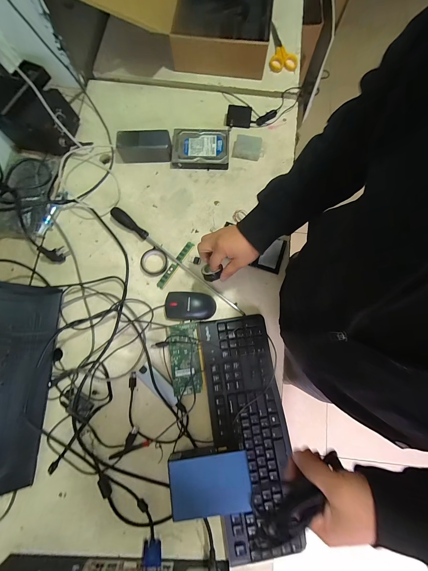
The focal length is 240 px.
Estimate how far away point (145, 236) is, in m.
0.534
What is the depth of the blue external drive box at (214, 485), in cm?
43.4
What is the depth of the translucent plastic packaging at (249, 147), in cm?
61.3
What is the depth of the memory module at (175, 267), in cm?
56.2
